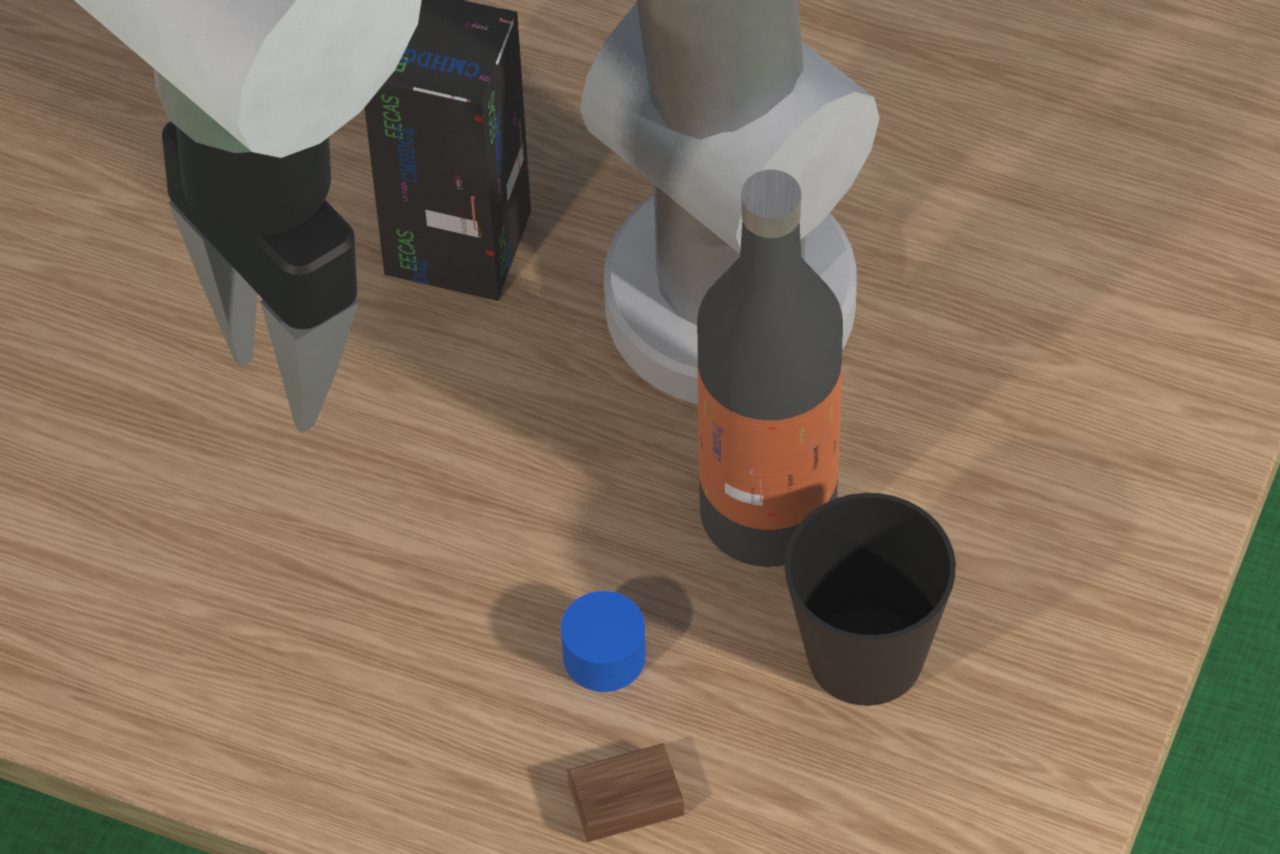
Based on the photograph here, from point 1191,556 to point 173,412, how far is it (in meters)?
0.575

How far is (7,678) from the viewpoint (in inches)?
96.45

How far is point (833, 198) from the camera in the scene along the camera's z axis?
2433mm

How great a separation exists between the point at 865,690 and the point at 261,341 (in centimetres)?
41.6

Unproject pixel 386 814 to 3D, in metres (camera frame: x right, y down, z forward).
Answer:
(-0.135, 0.207, 2.401)

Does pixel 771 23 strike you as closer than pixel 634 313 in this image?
Yes

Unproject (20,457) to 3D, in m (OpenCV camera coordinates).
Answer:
(-0.347, 0.017, 2.526)

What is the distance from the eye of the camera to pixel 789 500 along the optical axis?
2422 millimetres

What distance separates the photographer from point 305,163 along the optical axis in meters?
2.045

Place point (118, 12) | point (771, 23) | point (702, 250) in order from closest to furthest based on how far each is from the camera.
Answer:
point (118, 12) < point (771, 23) < point (702, 250)

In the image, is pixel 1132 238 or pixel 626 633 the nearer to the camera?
pixel 626 633

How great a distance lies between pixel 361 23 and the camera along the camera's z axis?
195.6 cm

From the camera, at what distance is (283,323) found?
211.4cm

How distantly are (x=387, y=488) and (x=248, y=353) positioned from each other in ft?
0.941

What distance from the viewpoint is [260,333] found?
8.423 ft

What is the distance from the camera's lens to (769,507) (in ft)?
7.956

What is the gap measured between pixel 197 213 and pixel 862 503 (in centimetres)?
47.2
